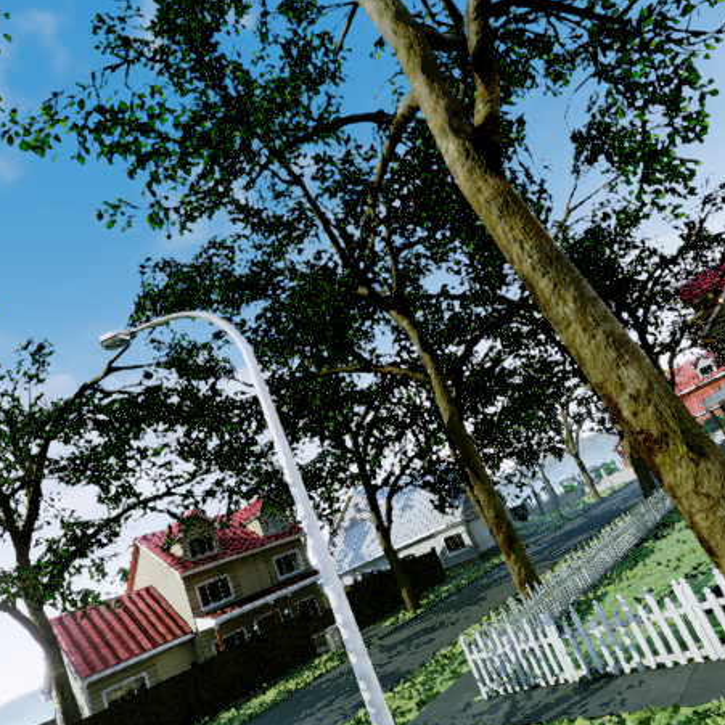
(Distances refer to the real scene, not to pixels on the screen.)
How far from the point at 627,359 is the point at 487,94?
20.1ft

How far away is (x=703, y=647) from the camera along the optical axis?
6967mm

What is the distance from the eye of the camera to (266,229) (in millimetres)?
20774

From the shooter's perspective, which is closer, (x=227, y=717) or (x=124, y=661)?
(x=227, y=717)

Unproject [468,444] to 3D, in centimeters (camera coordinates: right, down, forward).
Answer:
(374, 290, 1754)

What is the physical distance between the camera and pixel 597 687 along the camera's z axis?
7344mm

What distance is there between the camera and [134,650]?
81.7 ft

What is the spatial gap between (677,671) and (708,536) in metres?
2.19

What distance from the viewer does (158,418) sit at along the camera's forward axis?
74.9ft

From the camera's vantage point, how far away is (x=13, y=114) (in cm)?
1318

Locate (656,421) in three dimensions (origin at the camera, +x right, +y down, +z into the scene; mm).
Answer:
(4933, 1010, 8228)

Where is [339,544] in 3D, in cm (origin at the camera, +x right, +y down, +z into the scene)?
(-201, 1737, 4806)

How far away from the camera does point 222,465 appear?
1068 inches

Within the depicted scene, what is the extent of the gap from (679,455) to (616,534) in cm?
912

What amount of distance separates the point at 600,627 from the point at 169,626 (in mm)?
25499

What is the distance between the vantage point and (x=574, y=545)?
2360 centimetres

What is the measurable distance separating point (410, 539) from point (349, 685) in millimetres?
24061

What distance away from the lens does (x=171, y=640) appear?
26.4 meters

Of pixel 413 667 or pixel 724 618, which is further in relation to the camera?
pixel 413 667

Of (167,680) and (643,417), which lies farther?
(167,680)

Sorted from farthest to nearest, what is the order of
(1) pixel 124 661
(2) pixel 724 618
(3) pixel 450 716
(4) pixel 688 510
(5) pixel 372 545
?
(5) pixel 372 545 → (1) pixel 124 661 → (3) pixel 450 716 → (4) pixel 688 510 → (2) pixel 724 618

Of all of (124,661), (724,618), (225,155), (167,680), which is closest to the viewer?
(724,618)

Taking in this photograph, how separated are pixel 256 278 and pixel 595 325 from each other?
15331 mm
